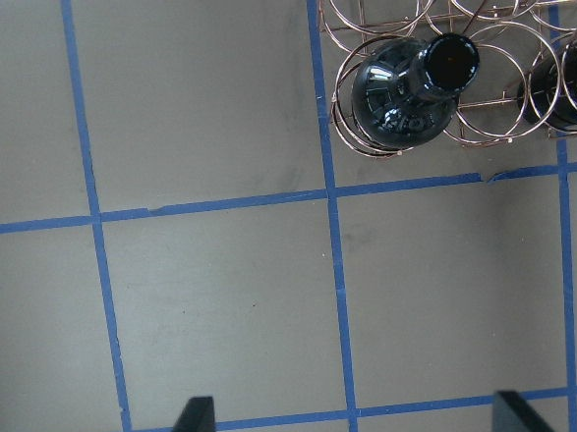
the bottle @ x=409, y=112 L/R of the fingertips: right
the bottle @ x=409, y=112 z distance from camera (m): 0.29
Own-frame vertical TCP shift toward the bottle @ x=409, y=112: up
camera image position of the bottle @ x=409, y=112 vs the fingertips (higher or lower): higher
